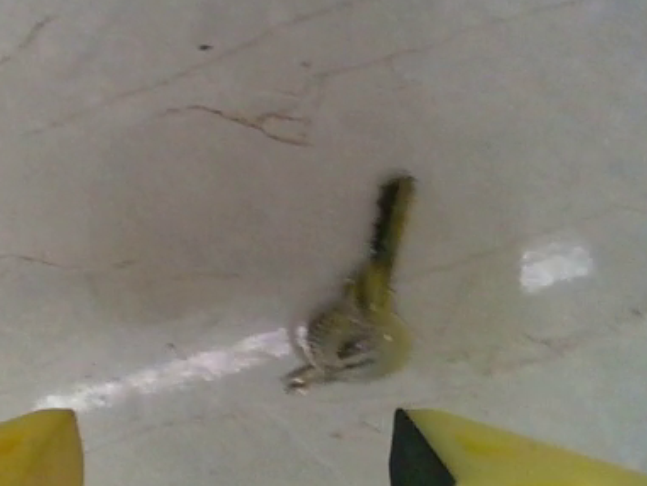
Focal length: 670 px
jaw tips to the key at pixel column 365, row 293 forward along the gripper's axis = 1.6 cm
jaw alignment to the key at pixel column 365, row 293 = right: 1.9 cm; up: 1.4 cm
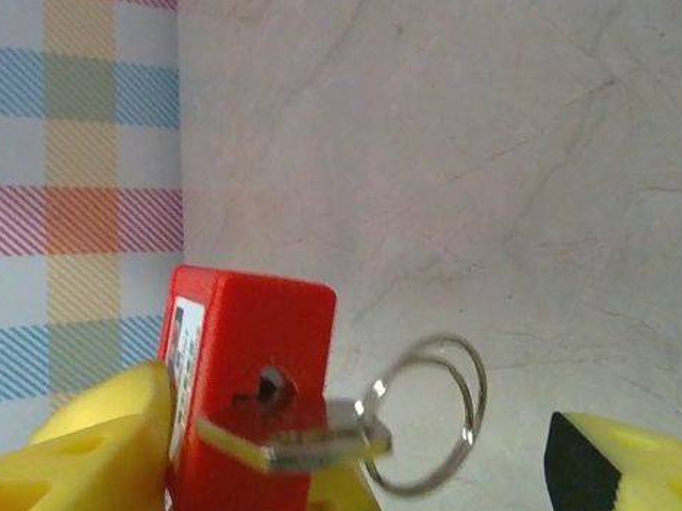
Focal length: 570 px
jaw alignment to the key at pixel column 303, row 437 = left: 0.7 cm; up: 1.5 cm
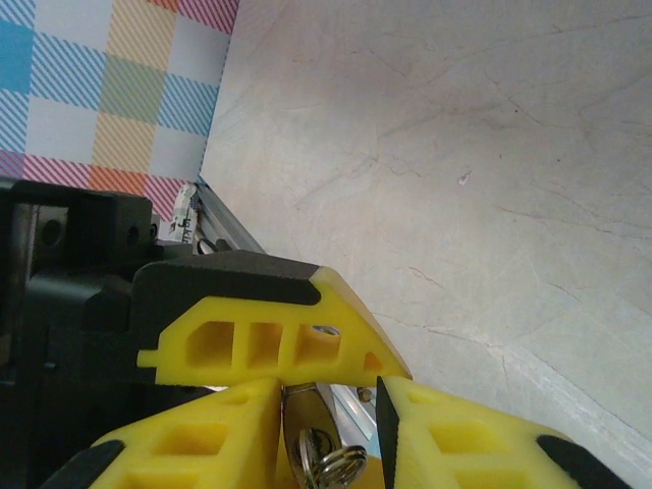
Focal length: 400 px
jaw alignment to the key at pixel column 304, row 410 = left: 0.5 cm; down: 0.3 cm
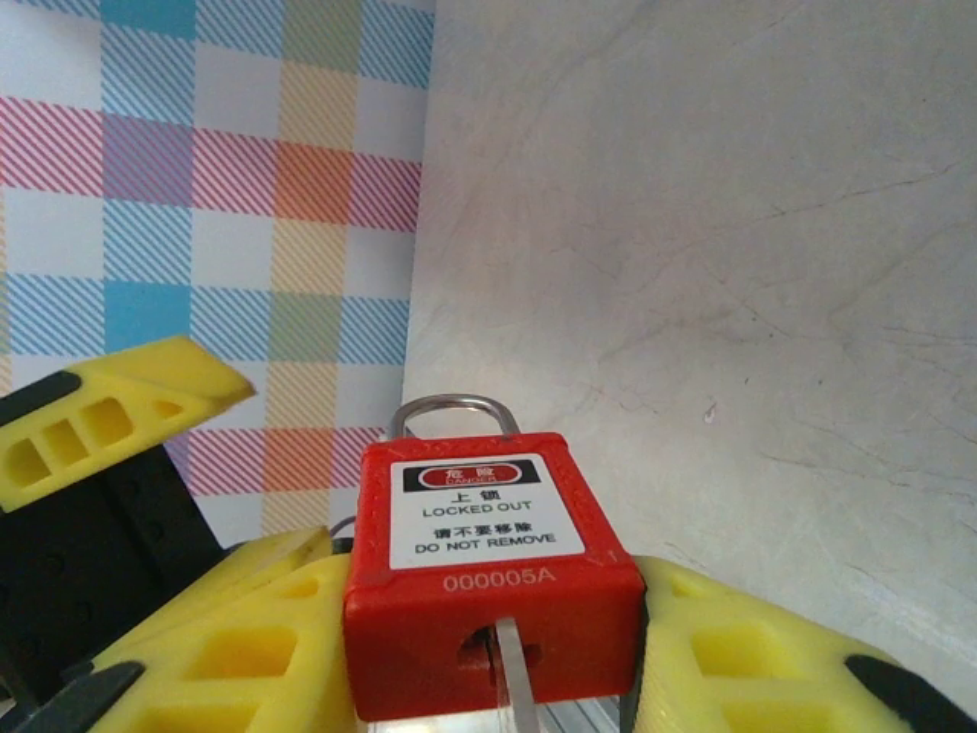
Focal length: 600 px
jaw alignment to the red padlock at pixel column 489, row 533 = left: 0.0 cm; up: 1.4 cm
